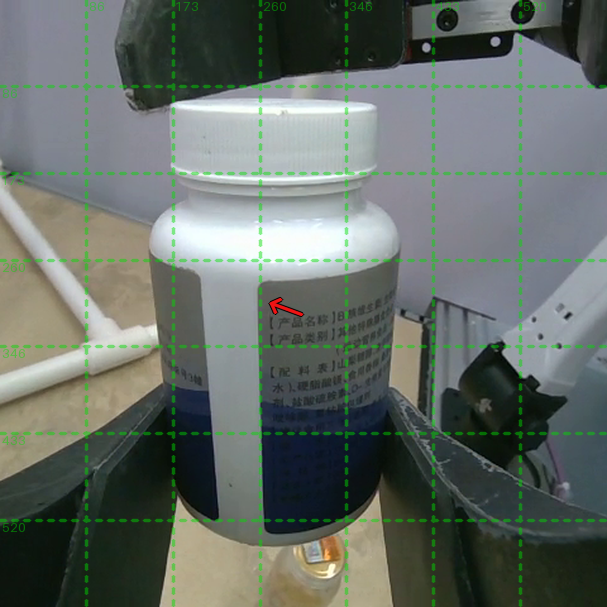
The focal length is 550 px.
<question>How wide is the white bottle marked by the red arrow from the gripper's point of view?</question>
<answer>4.6 cm</answer>
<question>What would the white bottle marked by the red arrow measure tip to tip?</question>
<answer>8.5 cm</answer>
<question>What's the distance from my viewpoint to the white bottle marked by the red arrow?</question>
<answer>9.3 cm</answer>
